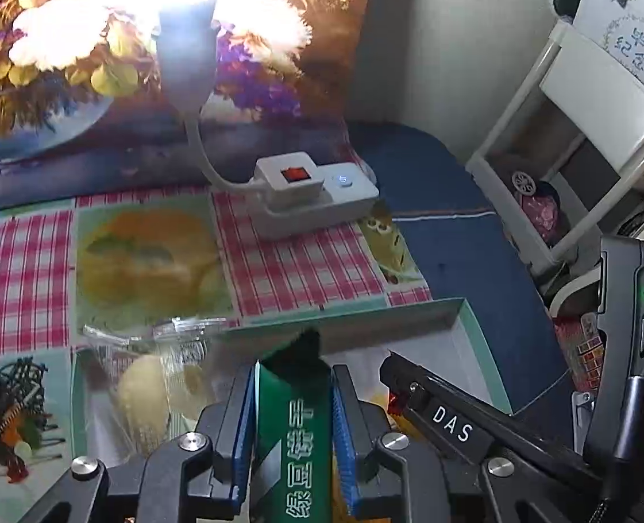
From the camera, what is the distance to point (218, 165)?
29.4 centimetres

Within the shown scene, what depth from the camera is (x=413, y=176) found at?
1.358 ft

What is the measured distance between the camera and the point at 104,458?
0.154 m

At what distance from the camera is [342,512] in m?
0.162

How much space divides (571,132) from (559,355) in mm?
538

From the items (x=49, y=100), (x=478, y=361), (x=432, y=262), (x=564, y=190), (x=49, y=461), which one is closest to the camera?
(x=49, y=461)

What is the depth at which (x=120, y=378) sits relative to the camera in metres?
0.150

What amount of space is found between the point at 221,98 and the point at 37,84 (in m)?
0.152

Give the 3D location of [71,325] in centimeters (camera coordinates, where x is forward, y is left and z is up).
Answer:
(19.4, 17.0, -4.2)

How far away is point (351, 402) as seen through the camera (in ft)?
0.313

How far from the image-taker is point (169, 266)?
0.806ft

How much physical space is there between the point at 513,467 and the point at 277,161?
25.3 centimetres

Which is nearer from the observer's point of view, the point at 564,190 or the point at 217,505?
the point at 217,505

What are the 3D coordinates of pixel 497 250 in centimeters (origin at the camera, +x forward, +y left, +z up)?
(39.0, -21.4, 1.6)

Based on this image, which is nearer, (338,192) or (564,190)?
(338,192)

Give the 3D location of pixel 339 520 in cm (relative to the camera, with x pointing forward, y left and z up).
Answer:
(16.0, -1.4, -14.5)

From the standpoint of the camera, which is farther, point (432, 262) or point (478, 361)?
point (432, 262)

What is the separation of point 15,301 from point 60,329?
49mm

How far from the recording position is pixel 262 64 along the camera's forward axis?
0.249 m

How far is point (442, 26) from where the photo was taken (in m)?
0.353

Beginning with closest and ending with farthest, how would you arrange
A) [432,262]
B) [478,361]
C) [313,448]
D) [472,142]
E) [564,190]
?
1. [313,448]
2. [478,361]
3. [432,262]
4. [472,142]
5. [564,190]

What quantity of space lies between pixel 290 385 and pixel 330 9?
0.279 metres

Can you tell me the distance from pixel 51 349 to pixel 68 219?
4.52 inches
